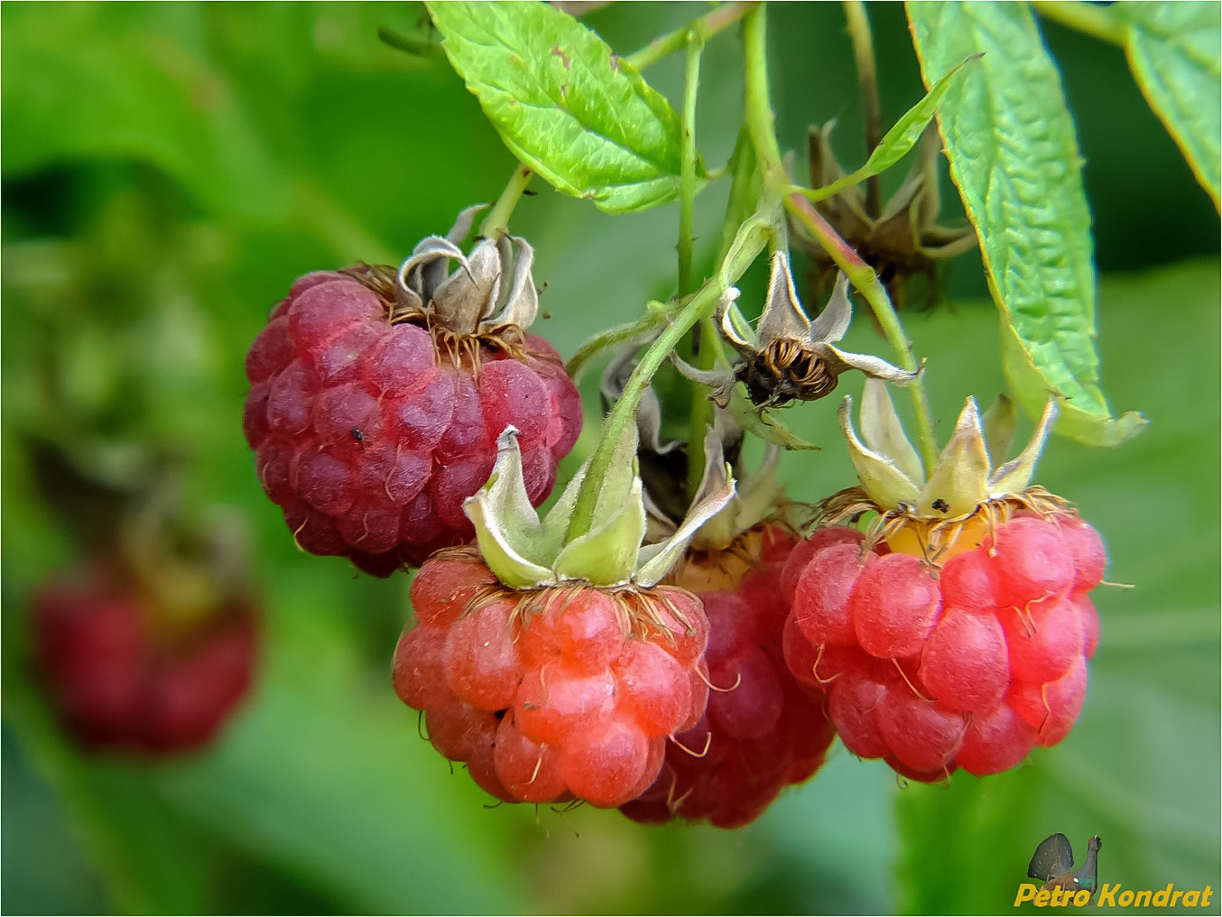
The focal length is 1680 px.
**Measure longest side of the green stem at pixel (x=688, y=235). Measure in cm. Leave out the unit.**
2.7

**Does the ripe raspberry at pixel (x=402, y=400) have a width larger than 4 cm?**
no

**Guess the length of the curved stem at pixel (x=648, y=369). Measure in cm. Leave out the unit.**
2.0

